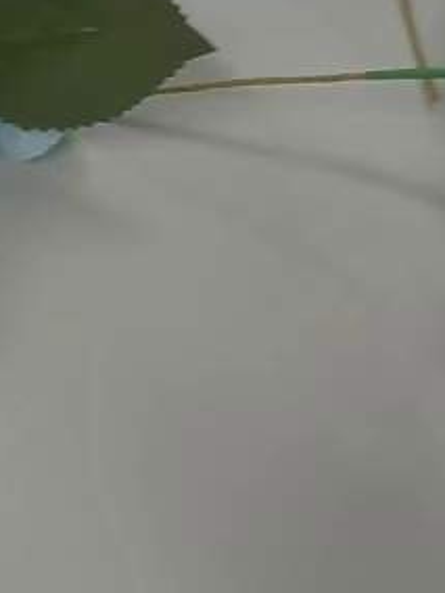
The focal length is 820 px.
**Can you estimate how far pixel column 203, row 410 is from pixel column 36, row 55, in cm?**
14.0

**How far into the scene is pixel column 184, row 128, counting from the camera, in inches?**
13.7

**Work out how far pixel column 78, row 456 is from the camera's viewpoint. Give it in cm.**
30.4

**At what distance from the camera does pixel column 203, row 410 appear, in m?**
0.317

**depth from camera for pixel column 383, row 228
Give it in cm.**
35.2

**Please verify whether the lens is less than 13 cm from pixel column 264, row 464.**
No

